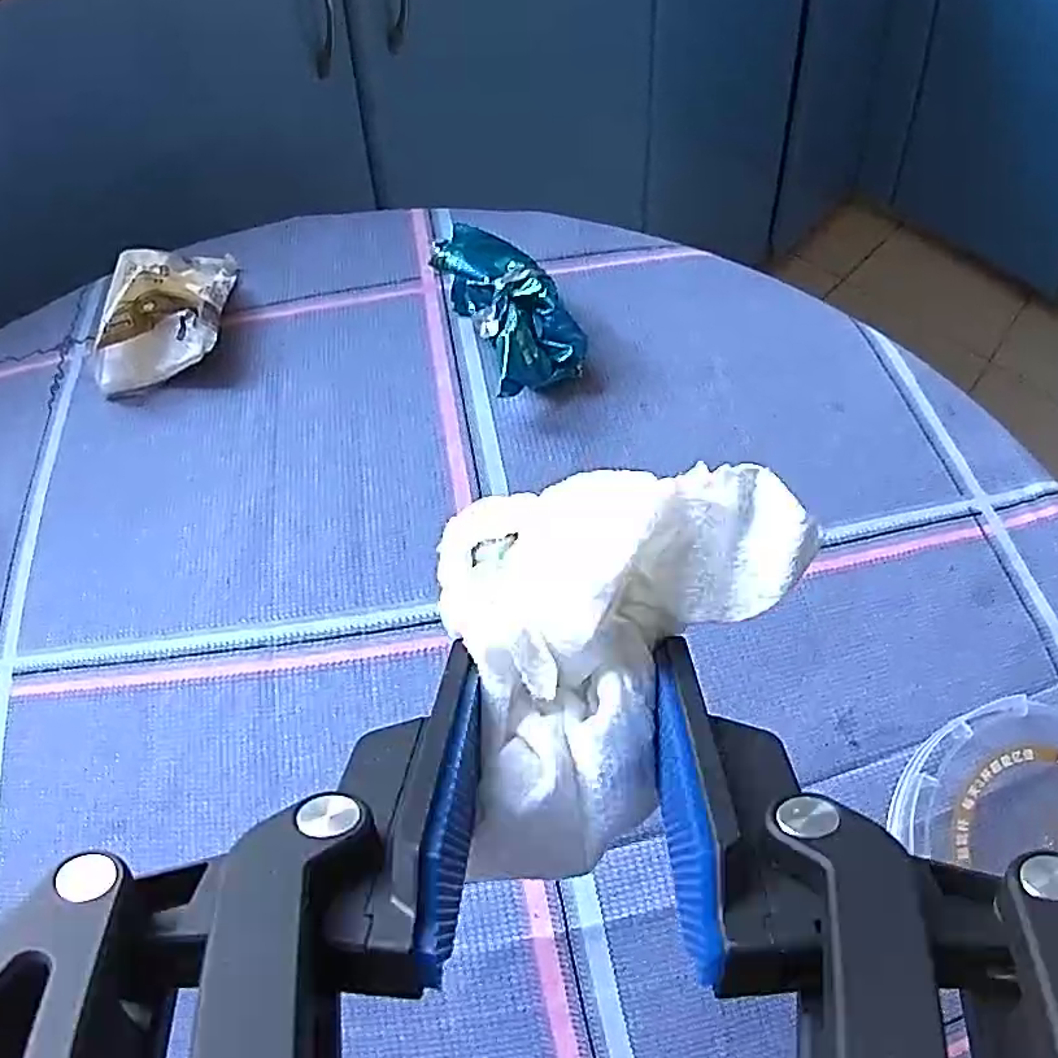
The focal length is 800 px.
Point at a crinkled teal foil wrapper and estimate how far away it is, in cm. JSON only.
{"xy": [531, 339], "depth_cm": 27.7}
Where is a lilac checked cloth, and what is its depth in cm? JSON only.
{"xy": [156, 609], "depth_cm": 22.7}
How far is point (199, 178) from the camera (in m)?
0.476
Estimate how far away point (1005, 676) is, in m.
0.211
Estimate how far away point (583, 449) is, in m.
0.268
